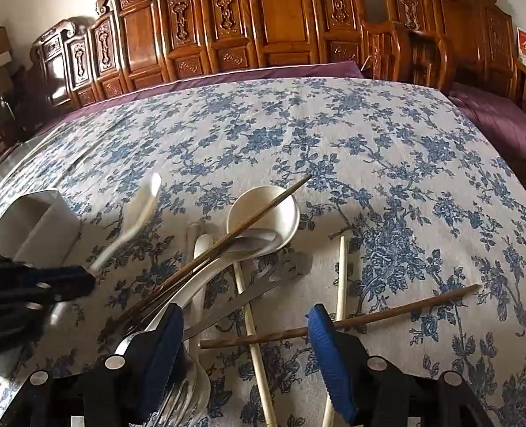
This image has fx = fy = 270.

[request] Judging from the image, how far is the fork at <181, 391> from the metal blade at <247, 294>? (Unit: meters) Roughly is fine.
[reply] ~0.08 meters
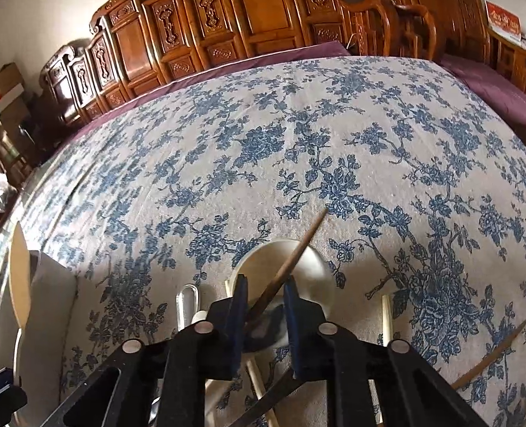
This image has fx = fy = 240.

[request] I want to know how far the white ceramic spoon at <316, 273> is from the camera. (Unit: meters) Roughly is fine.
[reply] ~0.12 meters
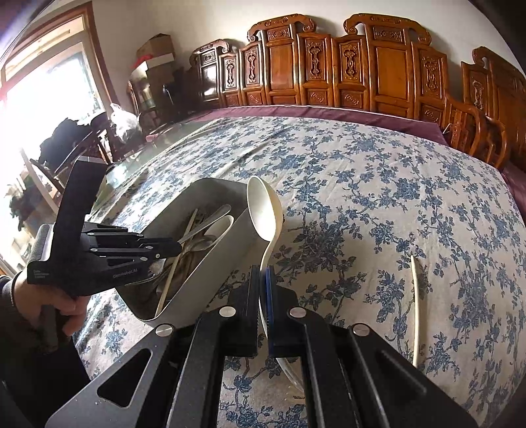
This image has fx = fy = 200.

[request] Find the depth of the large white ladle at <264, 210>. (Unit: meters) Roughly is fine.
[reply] ~0.17 meters
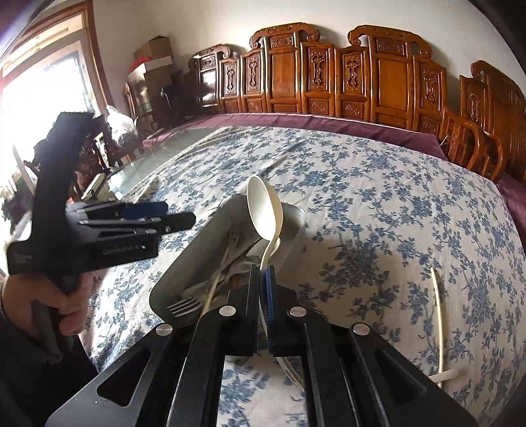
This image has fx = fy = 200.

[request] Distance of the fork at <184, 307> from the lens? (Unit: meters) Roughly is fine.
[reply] ~0.22 meters
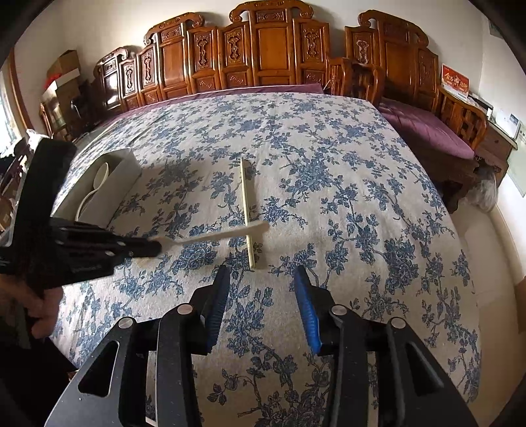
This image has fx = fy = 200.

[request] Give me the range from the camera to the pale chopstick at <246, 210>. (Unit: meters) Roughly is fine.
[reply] ~0.25 meters
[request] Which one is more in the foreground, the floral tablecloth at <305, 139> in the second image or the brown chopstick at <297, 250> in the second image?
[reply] The brown chopstick
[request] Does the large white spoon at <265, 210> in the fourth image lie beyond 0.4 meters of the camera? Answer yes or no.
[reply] No
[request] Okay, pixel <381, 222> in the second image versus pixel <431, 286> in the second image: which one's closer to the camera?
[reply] Pixel <431, 286> in the second image
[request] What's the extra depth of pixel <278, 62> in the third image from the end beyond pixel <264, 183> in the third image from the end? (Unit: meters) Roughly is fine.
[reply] ~0.89 meters
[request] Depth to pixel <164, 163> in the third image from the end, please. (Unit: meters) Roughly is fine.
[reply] ~0.55 meters
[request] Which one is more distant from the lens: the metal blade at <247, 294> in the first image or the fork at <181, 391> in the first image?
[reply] The metal blade
